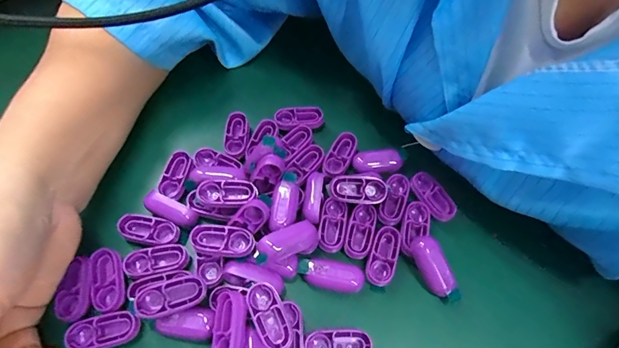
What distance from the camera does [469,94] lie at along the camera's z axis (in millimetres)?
192

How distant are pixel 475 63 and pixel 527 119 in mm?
42

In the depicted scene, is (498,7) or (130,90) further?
(130,90)

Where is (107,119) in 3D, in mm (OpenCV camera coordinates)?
(-115, -31, 213)

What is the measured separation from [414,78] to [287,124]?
3.55 inches

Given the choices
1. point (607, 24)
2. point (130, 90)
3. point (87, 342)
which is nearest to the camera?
point (607, 24)

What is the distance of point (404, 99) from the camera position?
8.77 inches

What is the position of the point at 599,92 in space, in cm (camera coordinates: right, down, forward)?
(10.9, -3.1, 14.1)

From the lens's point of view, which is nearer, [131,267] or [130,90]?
[131,267]

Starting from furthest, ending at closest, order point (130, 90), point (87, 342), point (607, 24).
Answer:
point (130, 90) → point (87, 342) → point (607, 24)

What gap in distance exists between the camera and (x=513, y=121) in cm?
16.4

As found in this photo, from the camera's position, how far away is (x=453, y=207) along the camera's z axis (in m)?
0.226

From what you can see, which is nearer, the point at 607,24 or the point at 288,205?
the point at 607,24

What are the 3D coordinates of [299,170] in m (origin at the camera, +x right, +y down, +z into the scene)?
(-0.006, -0.002, 0.240)

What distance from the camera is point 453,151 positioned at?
19.5 cm

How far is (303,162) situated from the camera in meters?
0.244

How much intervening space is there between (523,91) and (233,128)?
171 mm

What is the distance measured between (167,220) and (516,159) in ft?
0.615

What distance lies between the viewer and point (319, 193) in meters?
0.225

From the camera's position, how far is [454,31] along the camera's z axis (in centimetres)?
18.2

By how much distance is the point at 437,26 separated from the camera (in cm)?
18.3

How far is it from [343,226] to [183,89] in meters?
0.157

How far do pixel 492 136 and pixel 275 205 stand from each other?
115 mm
